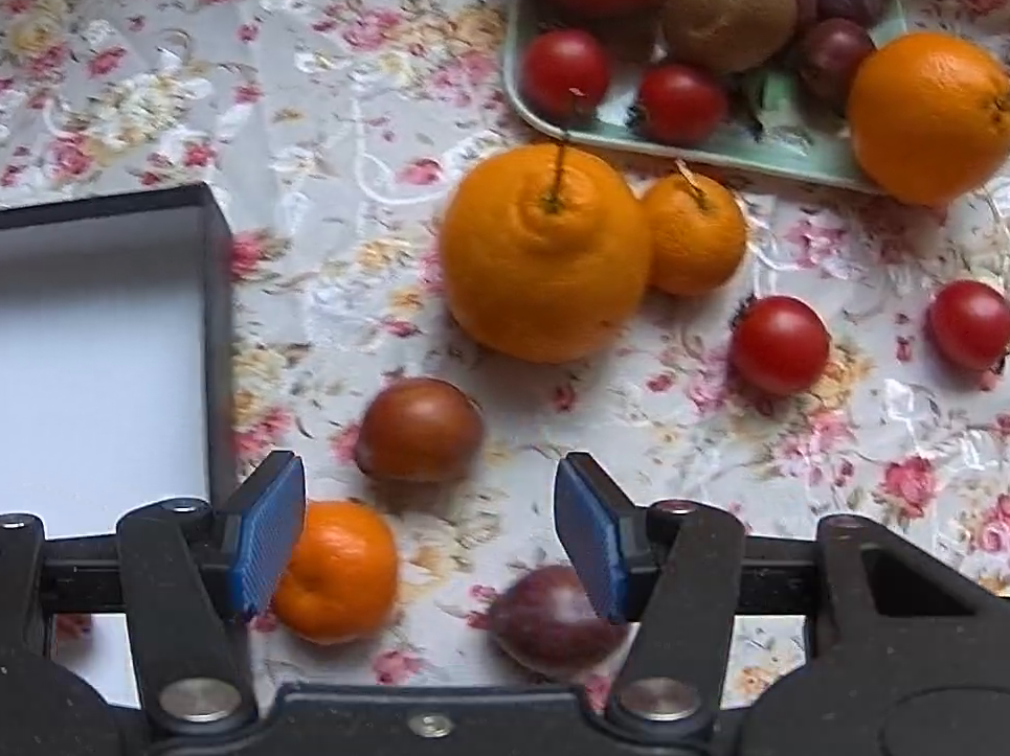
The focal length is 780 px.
Looking at the kiwi seen at (731,8) and the bumpy orange seen at (544,259), the one further back is the kiwi.
In reality, the bumpy orange seen at (544,259) is 2.5 inches wide.
The estimated depth of the dark red fruit seen at (678,104) from the camera is 10.8 inches.
